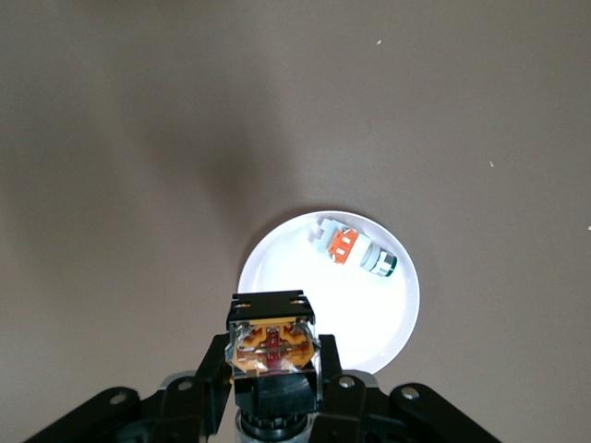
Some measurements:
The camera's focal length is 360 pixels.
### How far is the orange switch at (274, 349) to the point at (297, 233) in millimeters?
Roughly 226 millimetres in a straight line.

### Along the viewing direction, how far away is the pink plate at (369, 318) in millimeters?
About 375 millimetres.

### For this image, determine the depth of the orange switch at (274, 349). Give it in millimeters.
I'd estimate 137 millimetres.

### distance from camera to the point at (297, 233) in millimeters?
360 millimetres, roughly.

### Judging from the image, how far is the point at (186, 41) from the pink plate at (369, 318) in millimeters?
I'd say 333 millimetres.

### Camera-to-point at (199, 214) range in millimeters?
Maybe 365 millimetres.

